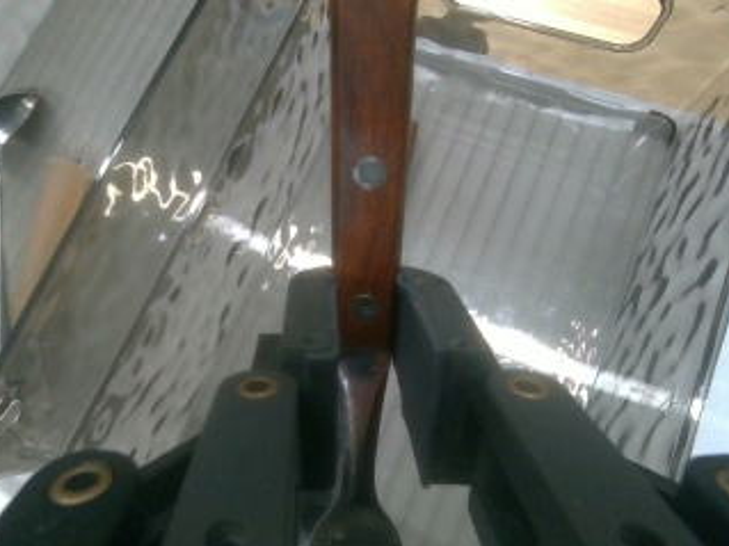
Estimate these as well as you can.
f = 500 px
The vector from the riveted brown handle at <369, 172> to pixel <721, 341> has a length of 12 centimeters.
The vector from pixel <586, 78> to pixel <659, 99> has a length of 3 centimeters.
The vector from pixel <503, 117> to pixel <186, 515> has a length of 23 centimeters.
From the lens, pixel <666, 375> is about 16 centimeters away.
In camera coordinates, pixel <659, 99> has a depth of 23 centimeters.
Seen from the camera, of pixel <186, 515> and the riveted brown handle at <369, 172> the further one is the riveted brown handle at <369, 172>.
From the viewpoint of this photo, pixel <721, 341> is 14 centimeters away.
